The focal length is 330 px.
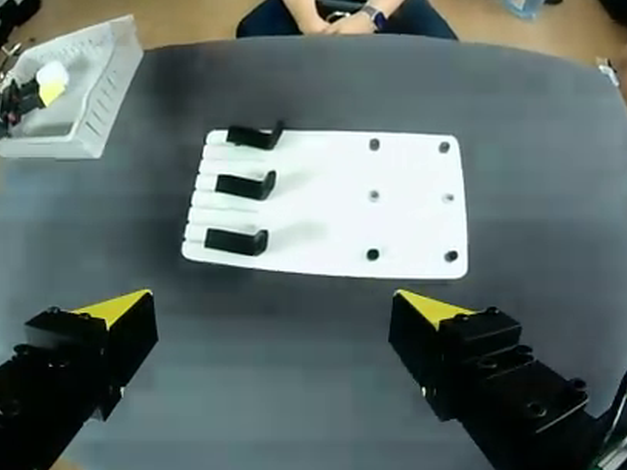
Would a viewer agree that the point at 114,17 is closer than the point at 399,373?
No

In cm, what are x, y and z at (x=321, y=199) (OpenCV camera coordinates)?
(0.8, -3.6, 33.6)

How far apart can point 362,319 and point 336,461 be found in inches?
6.06

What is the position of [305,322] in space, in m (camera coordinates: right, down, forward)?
(-0.006, 0.086, 0.312)

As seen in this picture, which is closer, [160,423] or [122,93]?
[160,423]

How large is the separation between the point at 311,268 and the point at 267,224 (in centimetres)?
6.5

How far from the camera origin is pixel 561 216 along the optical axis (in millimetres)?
308

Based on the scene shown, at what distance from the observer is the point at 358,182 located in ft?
1.104

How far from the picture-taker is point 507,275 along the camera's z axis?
301 millimetres

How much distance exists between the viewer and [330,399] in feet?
0.950

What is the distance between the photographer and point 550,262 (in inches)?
11.72

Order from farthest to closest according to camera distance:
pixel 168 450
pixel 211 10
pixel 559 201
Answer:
pixel 211 10 > pixel 559 201 > pixel 168 450

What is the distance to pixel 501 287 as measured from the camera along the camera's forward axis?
0.982 feet

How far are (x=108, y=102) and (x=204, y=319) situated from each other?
345mm

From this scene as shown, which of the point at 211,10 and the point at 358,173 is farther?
the point at 211,10

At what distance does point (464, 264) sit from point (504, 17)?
73.68 inches

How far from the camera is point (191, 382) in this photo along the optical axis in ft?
0.995

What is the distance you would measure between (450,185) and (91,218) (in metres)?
0.445

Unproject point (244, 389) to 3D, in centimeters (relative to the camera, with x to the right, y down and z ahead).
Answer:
(-6.5, 15.8, 29.9)

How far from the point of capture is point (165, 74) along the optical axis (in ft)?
1.381

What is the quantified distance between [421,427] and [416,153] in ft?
0.951

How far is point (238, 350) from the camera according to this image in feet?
1.015

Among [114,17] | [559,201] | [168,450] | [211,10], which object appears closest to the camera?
[168,450]
